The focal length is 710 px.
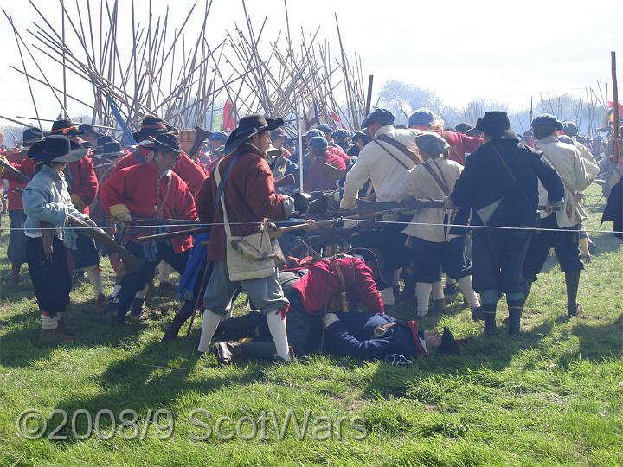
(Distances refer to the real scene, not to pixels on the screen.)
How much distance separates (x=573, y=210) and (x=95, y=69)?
24.8 ft

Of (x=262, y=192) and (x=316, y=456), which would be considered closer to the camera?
(x=316, y=456)

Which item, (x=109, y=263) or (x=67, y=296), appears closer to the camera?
(x=67, y=296)

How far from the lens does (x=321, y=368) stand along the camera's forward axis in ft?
17.3

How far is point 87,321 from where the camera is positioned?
689cm

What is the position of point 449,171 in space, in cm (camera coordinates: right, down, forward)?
(137, -61, 707)

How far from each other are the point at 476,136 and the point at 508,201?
14.0 feet

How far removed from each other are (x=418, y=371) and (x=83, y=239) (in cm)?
391

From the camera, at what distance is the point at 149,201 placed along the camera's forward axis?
21.6 feet

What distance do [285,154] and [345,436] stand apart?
857 centimetres

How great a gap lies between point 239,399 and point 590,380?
2364 mm

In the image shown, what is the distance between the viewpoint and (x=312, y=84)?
16.1m

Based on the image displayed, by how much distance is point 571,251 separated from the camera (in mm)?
7000

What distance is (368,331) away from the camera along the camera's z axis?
568 centimetres

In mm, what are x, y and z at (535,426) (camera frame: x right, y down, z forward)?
(1293, 1118, 4129)

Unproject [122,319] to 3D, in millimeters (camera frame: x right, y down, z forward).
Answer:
(-1772, 807, 6695)

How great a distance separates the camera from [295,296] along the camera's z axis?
5871 mm

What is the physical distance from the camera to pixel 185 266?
6.81m

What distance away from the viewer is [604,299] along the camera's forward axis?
7.50 metres

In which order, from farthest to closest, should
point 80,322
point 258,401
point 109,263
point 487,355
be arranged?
point 109,263 → point 80,322 → point 487,355 → point 258,401

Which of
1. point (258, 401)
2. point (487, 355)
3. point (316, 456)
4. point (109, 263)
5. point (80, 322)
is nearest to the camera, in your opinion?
point (316, 456)

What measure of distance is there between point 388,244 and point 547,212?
1.72 metres

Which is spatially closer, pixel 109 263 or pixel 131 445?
pixel 131 445
